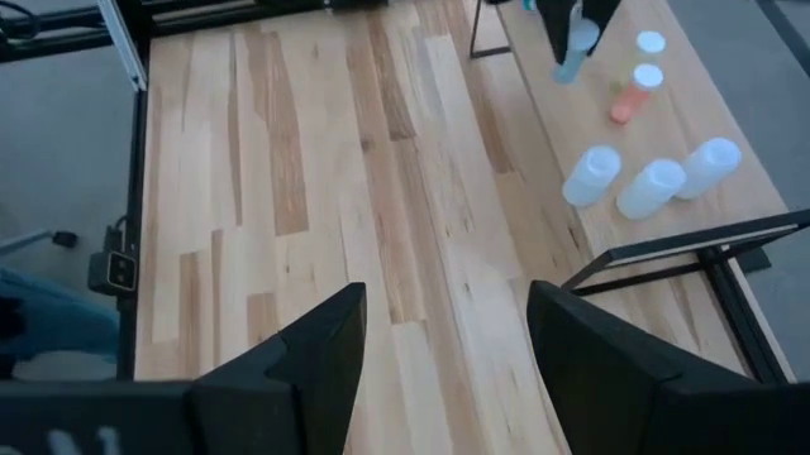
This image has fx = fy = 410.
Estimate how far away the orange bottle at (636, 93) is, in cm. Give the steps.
Actual size ≈ 6.2 cm
Edge pixels: (618, 122), (654, 66)
Size in pixels = √((654 − 618)² + (122 − 66)²) = 67 px
Distance from the camera = focal length × actual size ÷ size in pixels = 410 × 6.2 ÷ 67 = 37.9 cm
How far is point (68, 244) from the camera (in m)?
1.46
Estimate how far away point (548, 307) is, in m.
0.09
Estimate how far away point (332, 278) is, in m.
0.54
